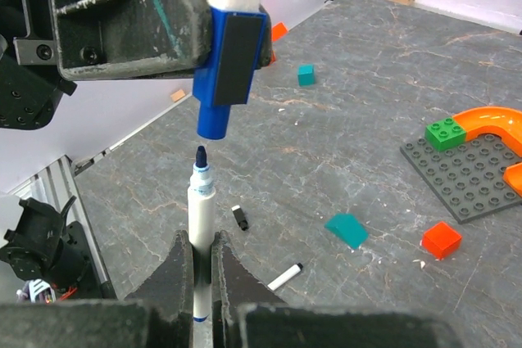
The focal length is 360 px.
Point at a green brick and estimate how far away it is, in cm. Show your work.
Position in the image: (446, 134)
Edge pixels: (440, 120), (450, 147)
Size in the image = sqrt((450 - 440)**2 + (147 - 120)**2) = 29 px
True size ~ 3.6 cm
Distance = focal length * true size / size in the image = 360 * 3.6 / 29 = 44.7 cm
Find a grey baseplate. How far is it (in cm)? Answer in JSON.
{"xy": [462, 171], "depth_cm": 41.4}
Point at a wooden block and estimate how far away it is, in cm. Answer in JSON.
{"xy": [180, 94], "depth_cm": 77.9}
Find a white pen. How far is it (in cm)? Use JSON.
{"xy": [201, 190], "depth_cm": 11.1}
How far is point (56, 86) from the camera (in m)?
0.235
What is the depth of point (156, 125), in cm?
70.6
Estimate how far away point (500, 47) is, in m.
0.515
